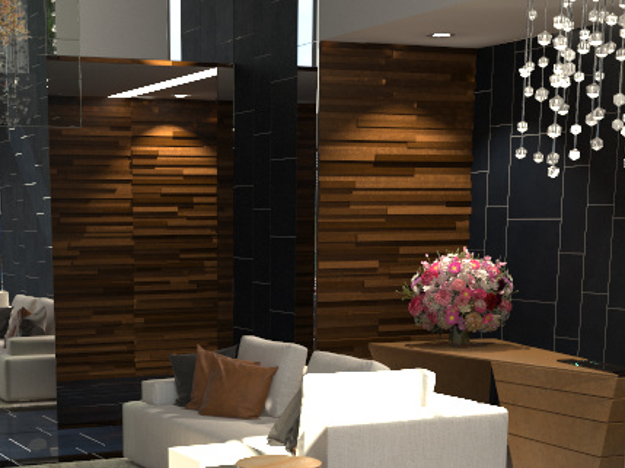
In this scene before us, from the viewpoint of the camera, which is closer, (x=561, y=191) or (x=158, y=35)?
(x=561, y=191)

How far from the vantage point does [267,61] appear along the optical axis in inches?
387

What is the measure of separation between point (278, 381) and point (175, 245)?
19.0 feet

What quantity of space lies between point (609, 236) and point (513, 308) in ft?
3.50

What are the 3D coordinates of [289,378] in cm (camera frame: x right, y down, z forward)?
(-14, 86, 762)

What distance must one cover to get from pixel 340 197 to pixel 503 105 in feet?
4.34

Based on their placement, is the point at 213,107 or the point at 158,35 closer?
the point at 158,35

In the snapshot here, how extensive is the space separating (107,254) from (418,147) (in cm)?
447

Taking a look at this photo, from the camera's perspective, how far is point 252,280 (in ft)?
33.0

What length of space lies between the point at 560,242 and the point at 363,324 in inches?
58.6

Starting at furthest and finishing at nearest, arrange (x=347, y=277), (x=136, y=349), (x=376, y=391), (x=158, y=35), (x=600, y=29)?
1. (x=136, y=349)
2. (x=158, y=35)
3. (x=347, y=277)
4. (x=600, y=29)
5. (x=376, y=391)

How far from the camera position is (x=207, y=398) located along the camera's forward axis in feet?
25.3

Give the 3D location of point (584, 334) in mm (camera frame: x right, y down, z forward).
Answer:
(1800, 683, 8607)

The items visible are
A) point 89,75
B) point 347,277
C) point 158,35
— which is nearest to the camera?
point 347,277

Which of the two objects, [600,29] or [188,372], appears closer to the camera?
[188,372]

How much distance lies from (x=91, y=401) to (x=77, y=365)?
1606 mm

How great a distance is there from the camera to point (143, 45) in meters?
9.98

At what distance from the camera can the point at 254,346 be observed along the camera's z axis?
26.3 feet

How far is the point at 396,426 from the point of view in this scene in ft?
19.7

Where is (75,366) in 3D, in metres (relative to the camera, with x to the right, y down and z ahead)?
(-2.42, 1.32, 12.73)

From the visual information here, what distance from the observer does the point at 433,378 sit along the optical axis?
6380 mm

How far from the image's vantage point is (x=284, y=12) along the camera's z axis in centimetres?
958

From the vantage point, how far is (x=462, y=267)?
8612 mm
